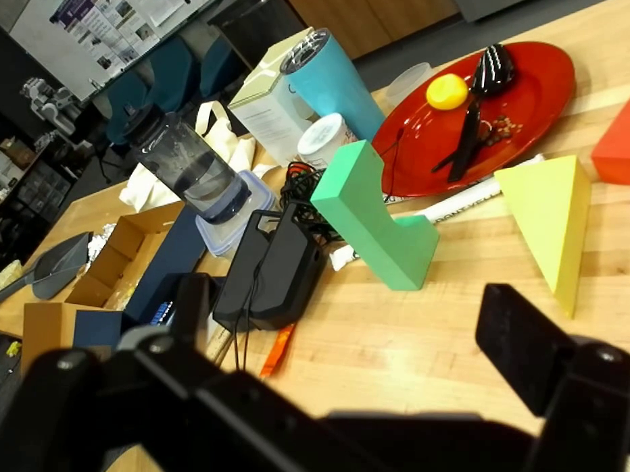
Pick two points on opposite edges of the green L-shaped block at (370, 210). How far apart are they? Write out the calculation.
Physical span ≈ 16.2 cm
Edges: (332, 161), (424, 280)
Span in pixels = √((424 − 332)² + (280 − 161)²) = 150 px
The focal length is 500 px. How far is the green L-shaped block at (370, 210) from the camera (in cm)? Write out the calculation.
Distance = focal length × physical span / span in pixels = 500 × 16.2 / 150 = 54.0 cm
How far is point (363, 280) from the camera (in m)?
0.600
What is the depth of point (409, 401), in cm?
45.5
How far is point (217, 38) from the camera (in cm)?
523.5
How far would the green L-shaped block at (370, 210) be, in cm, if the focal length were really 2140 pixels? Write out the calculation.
Distance = focal length × physical span / span in pixels = 2140 × 16.2 / 150 = 231.1 cm
